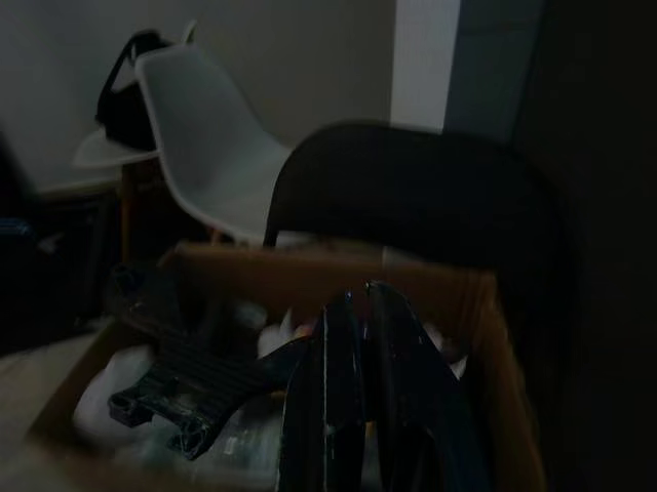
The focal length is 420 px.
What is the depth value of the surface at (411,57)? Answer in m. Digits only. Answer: 0.593
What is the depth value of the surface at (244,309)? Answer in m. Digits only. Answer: 0.515
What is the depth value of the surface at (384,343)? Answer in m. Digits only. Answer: 0.079
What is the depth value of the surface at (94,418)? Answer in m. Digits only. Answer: 0.382
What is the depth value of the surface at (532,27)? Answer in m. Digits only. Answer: 0.531
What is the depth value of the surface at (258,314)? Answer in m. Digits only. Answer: 0.535
